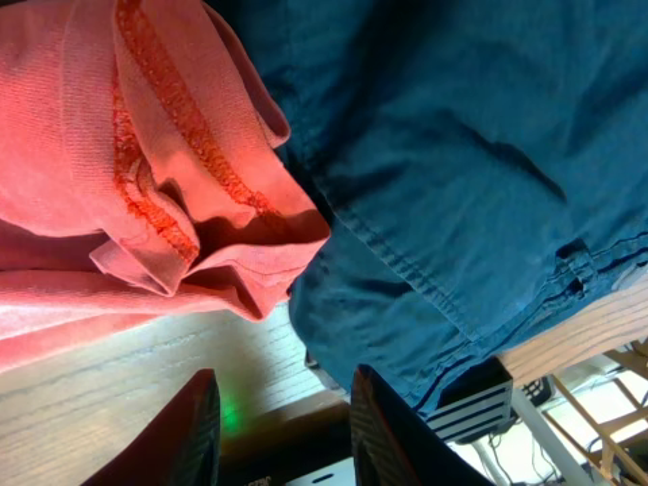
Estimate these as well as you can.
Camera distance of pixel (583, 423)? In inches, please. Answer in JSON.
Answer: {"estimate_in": 82.4}
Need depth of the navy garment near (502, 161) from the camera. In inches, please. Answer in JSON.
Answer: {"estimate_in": 6.1}
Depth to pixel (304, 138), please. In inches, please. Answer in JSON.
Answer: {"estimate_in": 6.0}
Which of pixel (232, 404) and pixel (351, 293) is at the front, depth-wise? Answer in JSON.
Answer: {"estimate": "pixel (351, 293)"}
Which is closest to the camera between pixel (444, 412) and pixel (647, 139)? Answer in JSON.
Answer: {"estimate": "pixel (647, 139)"}
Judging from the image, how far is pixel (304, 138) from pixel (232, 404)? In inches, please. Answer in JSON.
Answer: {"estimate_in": 7.2}
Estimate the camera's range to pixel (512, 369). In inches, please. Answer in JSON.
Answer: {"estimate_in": 13.6}
